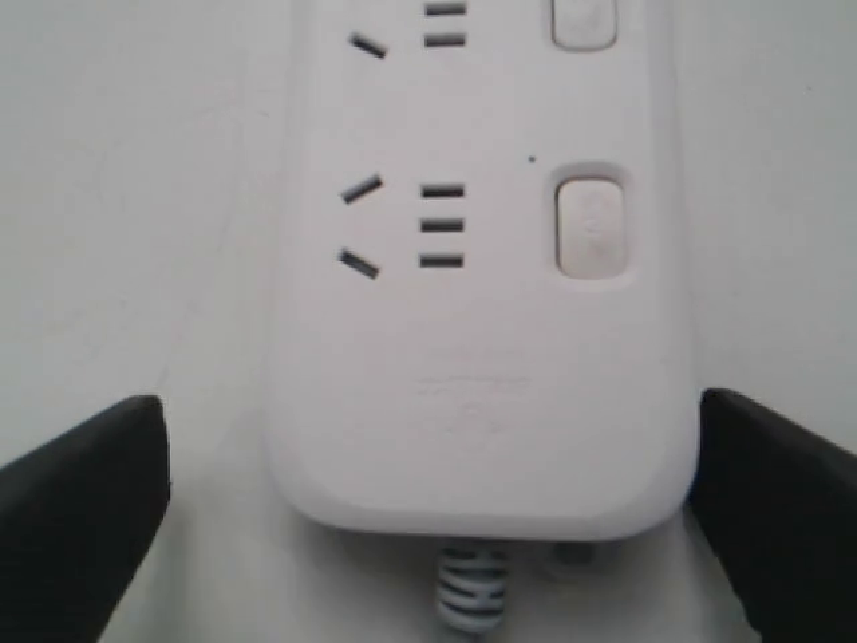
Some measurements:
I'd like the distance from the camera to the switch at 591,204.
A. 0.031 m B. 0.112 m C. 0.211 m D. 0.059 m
B
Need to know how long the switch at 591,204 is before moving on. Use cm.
1.7 cm.
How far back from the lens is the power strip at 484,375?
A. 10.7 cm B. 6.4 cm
A
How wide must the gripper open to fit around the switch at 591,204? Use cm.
1.1 cm.
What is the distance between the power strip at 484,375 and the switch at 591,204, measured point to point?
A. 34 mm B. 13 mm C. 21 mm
A
